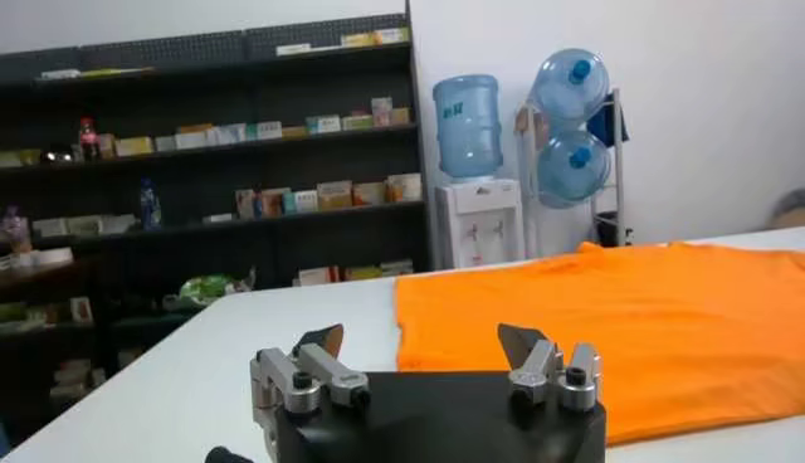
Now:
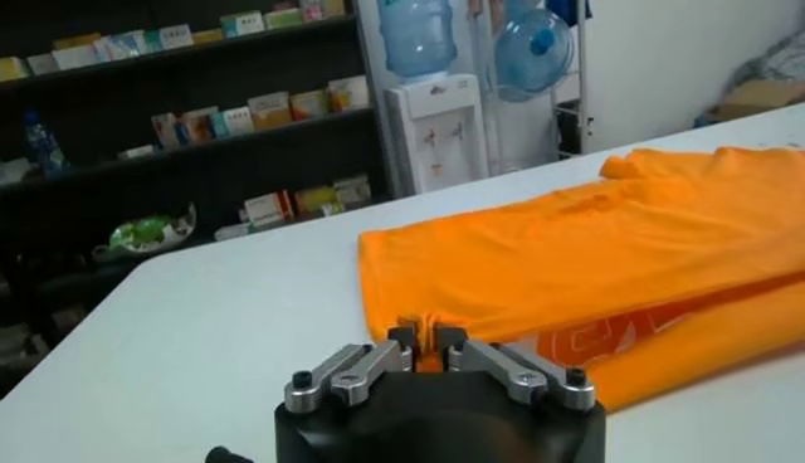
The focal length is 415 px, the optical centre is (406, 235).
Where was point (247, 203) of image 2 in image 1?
[300, 273]
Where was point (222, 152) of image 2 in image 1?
[287, 226]
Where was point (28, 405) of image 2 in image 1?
[139, 376]
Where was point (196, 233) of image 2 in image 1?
hidden
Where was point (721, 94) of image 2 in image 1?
[766, 219]
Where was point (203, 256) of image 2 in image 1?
[264, 299]
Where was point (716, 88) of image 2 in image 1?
[760, 213]
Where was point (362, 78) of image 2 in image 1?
[417, 175]
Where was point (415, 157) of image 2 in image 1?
[457, 248]
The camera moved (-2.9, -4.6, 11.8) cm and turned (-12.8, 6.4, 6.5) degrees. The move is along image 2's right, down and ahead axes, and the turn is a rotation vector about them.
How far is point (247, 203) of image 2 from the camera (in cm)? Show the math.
Same point in image 1: (300, 273)
Lens distortion: small
Corrected for the turn = (300, 273) rotated by (12.8, -6.4, -6.5) degrees = (249, 195)
Disparity in y = 195 − 203 = -8 px, too small to triangulate
Depth by eye ≈ 168.0 cm
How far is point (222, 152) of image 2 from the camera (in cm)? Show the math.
Same point in image 1: (287, 226)
Lens distortion: small
Corrected for the turn = (287, 226) rotated by (12.8, -6.4, -6.5) degrees = (225, 146)
Disparity in y = 146 − 152 = -6 px, too small to triangulate
Depth by eye ≈ 168.5 cm
